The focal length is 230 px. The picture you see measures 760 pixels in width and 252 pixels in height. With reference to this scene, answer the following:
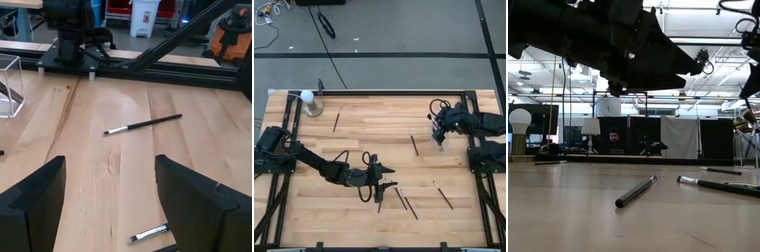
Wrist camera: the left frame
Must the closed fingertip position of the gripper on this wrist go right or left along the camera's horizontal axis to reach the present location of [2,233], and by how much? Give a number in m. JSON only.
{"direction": "left", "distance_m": 0.018}

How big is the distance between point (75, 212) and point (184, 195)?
0.168 meters

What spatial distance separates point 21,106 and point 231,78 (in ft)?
1.374

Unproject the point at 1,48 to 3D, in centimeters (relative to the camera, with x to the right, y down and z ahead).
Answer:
(-30.3, -19.0, 51.5)

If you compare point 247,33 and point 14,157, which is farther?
point 247,33

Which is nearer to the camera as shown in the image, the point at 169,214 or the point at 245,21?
the point at 169,214

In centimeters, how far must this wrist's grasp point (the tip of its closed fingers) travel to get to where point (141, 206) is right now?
14.7

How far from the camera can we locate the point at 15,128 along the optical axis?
0.309m

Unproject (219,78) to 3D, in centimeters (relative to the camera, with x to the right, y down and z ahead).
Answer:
(19.0, -9.8, 50.3)

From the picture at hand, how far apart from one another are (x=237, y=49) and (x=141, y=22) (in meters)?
1.441

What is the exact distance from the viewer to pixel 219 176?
29.4cm

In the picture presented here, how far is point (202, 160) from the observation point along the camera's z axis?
0.314m

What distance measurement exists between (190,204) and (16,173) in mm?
225

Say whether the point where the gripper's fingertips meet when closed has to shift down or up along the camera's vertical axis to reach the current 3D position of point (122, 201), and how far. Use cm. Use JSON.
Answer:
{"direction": "down", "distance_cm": 5.9}

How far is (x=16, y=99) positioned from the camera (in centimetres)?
35.3

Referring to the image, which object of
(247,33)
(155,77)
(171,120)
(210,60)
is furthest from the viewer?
(247,33)

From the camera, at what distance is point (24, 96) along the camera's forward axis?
1.225 feet

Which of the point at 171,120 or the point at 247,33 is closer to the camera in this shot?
the point at 171,120

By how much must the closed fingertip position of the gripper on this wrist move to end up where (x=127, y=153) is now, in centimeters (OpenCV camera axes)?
(0.8, 1.6, 19.4)

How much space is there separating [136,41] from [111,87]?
3.274 metres

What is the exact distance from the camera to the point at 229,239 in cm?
6.2

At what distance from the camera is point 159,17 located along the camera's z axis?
12.365ft

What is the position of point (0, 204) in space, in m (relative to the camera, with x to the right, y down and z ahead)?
(-0.035, 0.022, 0.058)

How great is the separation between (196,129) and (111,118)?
0.131 m

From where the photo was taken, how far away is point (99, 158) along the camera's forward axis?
0.941ft

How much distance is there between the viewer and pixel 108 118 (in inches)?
14.28

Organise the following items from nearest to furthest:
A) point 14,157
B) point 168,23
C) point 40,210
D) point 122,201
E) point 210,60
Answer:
point 40,210, point 122,201, point 14,157, point 210,60, point 168,23
